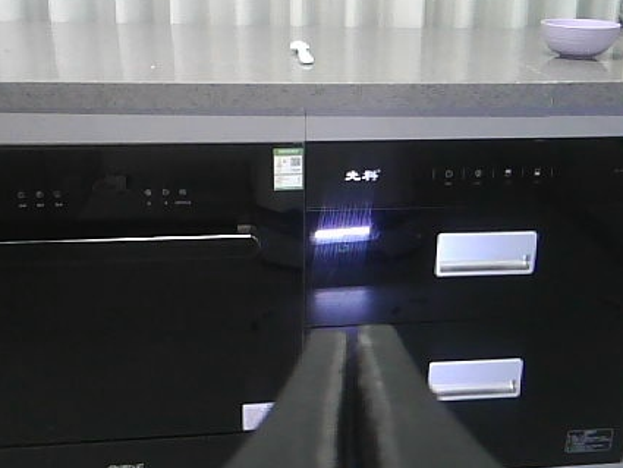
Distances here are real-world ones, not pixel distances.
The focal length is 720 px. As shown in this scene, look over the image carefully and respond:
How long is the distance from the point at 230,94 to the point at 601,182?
572 mm

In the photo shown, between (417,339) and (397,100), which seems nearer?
(397,100)

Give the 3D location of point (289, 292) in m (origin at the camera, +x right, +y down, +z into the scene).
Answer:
(-0.034, 0.093, 1.157)

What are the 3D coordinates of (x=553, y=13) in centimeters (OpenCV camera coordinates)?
(55.3, -50.3, 162.1)

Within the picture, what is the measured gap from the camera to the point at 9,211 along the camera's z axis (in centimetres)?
106.7

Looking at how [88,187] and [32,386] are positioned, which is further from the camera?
[32,386]

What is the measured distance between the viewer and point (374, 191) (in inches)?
43.38

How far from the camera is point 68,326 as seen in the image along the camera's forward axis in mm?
1144

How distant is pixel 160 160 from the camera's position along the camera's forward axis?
1056mm

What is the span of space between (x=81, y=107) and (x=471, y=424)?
835 mm

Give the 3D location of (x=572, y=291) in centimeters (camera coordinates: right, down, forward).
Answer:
(42.1, 9.2, 116.5)

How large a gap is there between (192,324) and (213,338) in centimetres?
4.0

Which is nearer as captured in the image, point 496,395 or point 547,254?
point 547,254

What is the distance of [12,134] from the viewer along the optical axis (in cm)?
102.2

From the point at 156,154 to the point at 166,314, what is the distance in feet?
0.85

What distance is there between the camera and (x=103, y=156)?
104.7cm

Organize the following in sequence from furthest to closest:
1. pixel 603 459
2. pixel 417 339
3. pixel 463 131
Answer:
pixel 603 459 > pixel 417 339 > pixel 463 131

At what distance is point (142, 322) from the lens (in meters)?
1.15

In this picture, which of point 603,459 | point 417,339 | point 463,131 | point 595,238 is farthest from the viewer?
point 603,459

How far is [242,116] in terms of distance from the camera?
103.9 cm

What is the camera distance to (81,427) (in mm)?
1222

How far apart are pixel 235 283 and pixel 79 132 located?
32.0 cm

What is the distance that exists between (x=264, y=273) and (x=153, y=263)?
0.552ft
